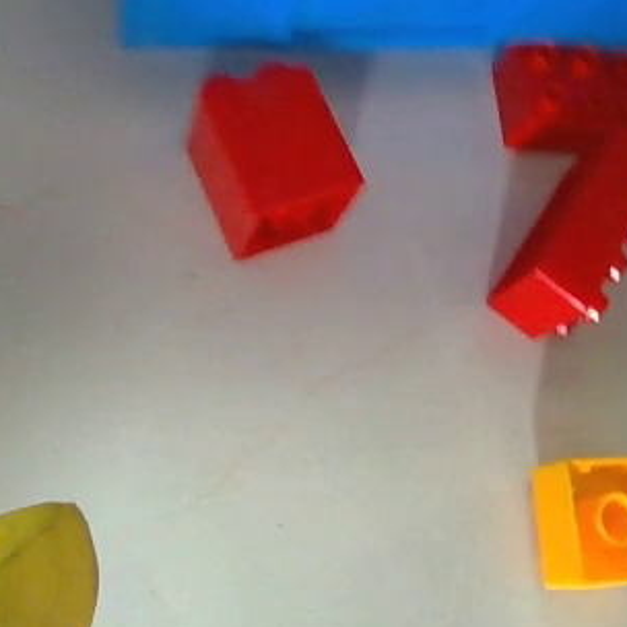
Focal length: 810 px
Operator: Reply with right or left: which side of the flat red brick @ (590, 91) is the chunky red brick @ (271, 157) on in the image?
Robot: left
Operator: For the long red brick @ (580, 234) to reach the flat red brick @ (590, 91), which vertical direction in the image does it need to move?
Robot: up
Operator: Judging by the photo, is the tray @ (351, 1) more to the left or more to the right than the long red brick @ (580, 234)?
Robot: left
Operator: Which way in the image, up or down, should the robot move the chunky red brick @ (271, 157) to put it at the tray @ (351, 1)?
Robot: up
